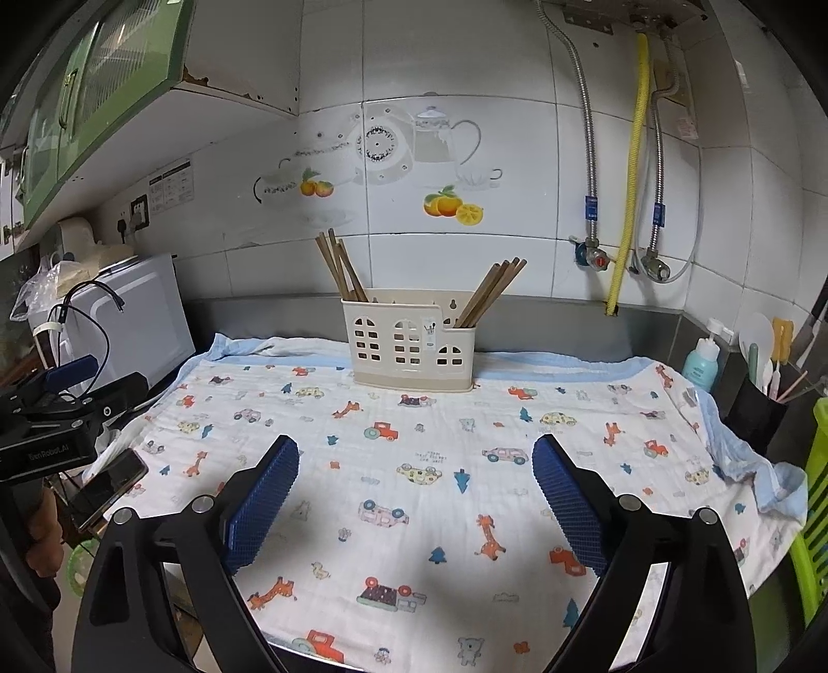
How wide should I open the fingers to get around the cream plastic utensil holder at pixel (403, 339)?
roughly 7.4 inches
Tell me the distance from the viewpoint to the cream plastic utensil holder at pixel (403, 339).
roughly 18.0 inches
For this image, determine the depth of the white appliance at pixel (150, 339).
roughly 18.8 inches
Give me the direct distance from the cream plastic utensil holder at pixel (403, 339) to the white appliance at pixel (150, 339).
roughly 20.1 inches
